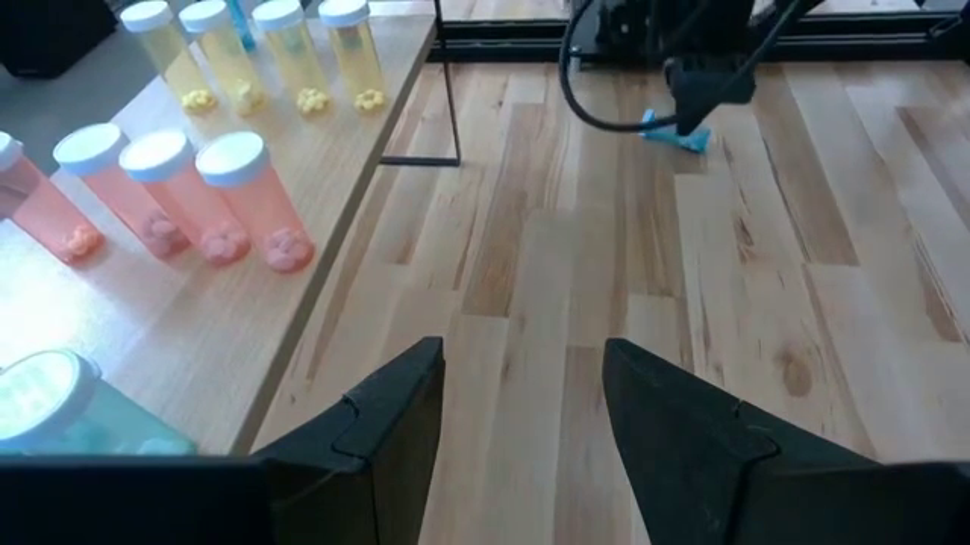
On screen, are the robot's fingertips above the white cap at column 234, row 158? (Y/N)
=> N.
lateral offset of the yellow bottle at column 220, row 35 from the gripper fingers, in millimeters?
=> Left: 166 millimeters.
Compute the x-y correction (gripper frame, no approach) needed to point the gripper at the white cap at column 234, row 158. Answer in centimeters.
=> Left: 10.7 centimeters / up: 3.4 centimeters.
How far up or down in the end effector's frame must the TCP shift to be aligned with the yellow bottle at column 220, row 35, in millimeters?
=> Up: 91 millimeters.
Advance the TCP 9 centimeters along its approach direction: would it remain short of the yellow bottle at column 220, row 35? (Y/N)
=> Y.
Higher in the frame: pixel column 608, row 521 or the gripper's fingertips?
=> The gripper's fingertips.
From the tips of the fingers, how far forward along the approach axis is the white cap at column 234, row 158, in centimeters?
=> 9.2 centimeters.
